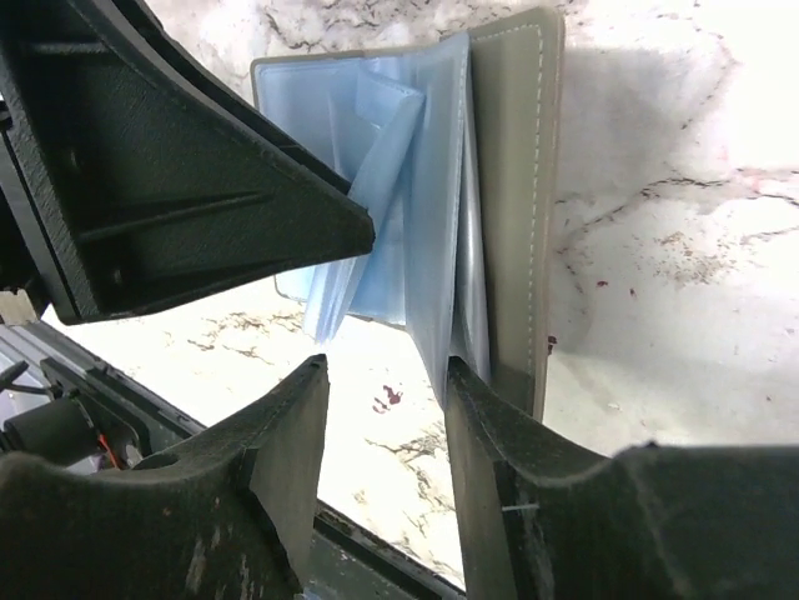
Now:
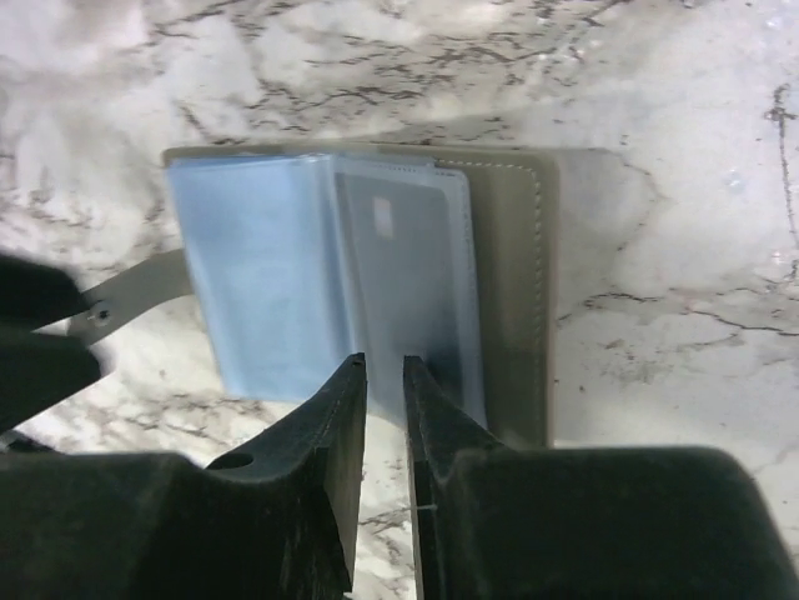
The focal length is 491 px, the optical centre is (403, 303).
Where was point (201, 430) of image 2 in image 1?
[252, 350]
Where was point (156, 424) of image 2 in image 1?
[212, 345]
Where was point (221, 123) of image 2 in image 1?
[299, 26]
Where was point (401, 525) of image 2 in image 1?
[433, 453]
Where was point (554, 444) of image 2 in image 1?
[599, 357]
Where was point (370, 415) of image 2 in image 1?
[412, 329]
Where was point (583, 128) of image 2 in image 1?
out of view
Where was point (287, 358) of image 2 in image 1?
hidden
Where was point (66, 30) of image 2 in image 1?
out of view
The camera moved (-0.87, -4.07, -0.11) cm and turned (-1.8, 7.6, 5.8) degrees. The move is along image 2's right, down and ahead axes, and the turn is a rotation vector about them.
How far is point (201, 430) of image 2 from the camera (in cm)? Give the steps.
In image 1: (252, 350)
Lens distortion: small
Without the rotation = (252, 350) rotated by (1.8, -7.6, -5.8) degrees = (183, 356)
Shift in y = 356 - 430 = -74 px
Pixels from centre = 356 - 303 = 53 px
Depth = (focal length * move down - pixels from centre * move ahead) / shift = (491 * (-4.07) - 53 * (-0.11)) / (-74) = (-1998.37 - (-5.83)) / (-74) = -1992.54 / (-74) = 26.9 cm
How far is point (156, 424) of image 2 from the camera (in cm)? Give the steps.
In image 1: (212, 345)
Lens distortion: small
Without the rotation = (212, 345) rotated by (1.8, -7.6, -5.8) degrees = (138, 355)
Shift in y = 355 - 424 = -69 px
Pixels from centre = 355 - 303 = 52 px
Depth = (focal length * move down - pixels from centre * move ahead) / shift = (491 * (-4.07) - 52 * (-0.11)) / (-69) = (-1998.37 - (-5.72)) / (-69) = -1992.65 / (-69) = 28.9 cm
